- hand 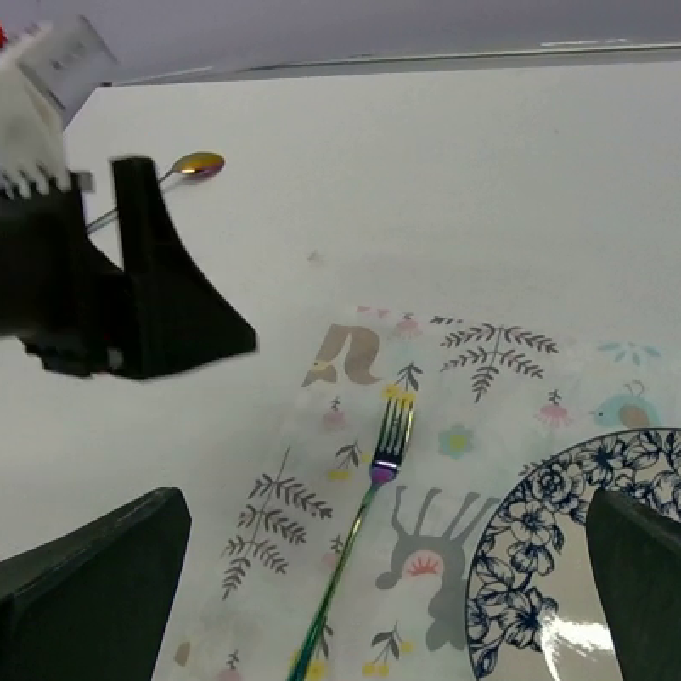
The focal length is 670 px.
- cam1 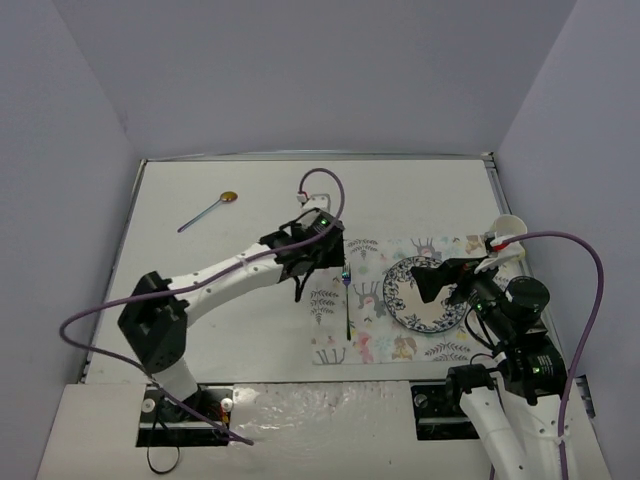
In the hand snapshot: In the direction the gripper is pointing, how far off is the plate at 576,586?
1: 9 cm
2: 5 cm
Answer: 1
